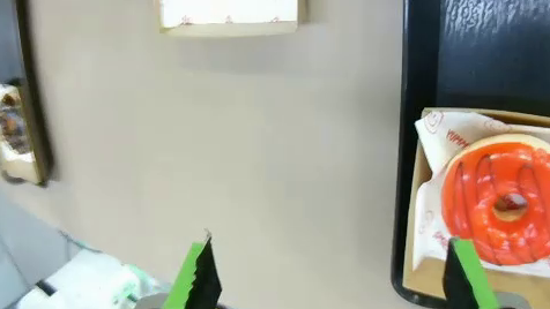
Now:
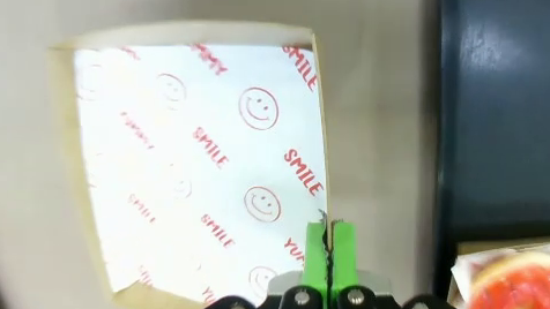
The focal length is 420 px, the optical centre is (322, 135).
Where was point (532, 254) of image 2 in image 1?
[527, 137]
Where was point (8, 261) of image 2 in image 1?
[62, 108]
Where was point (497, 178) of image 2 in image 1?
[492, 37]
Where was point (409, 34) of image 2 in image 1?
out of view
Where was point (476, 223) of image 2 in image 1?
[469, 90]
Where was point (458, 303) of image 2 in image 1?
[436, 183]
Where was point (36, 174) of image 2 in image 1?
[91, 22]
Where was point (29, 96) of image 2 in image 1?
out of view
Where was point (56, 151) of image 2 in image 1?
out of view
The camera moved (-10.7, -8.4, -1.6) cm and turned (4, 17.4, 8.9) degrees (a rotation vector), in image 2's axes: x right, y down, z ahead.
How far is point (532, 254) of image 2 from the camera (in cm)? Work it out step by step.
In image 1: (527, 137)
Lens distortion: too large to triangulate
Depth ~ 27.3 cm
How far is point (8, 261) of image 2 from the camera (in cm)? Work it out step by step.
In image 1: (62, 108)
Lens distortion: too large to triangulate
Depth ~ 35.9 cm
